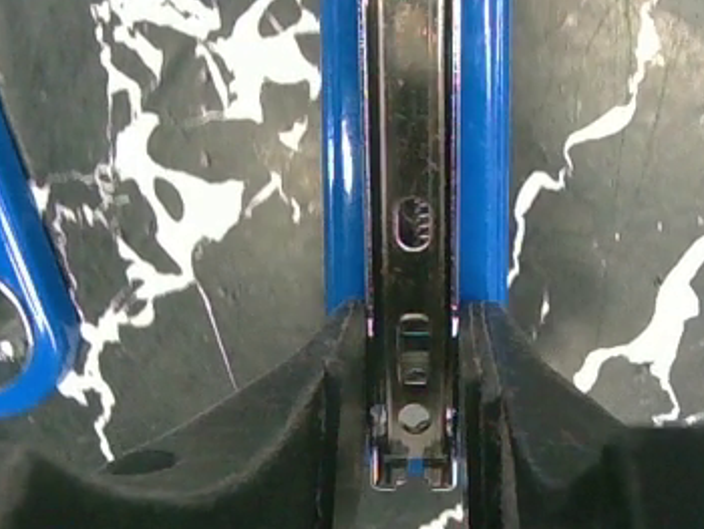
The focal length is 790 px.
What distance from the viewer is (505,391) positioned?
9.8 centimetres

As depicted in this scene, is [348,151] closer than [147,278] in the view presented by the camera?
Yes

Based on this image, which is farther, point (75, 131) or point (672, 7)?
point (75, 131)

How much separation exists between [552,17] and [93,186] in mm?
96

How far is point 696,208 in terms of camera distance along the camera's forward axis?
0.149 meters

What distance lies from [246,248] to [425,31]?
0.200 feet

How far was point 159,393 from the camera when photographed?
18.0 centimetres

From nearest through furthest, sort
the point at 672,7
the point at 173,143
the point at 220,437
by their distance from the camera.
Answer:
the point at 220,437 → the point at 672,7 → the point at 173,143

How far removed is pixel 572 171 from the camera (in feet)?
0.493

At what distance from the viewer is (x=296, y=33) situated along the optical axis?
149mm

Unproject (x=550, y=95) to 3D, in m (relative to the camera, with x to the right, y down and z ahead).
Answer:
(0.038, -0.032, 0.146)

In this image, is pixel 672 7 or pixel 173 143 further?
pixel 173 143

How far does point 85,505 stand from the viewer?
4.5 centimetres

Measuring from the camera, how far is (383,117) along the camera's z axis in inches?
5.31

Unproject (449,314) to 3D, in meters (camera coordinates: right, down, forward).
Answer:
(0.018, 0.009, 0.145)

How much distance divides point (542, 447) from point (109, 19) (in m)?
0.119

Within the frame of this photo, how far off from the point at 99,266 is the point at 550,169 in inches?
3.72

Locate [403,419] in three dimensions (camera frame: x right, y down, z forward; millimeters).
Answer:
(10, 29, 152)

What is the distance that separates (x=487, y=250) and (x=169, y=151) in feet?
0.215

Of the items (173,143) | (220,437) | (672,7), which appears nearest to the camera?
(220,437)

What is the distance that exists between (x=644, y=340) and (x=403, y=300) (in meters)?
0.054

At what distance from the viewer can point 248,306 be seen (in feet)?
0.558

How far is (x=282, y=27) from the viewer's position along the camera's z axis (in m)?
0.150
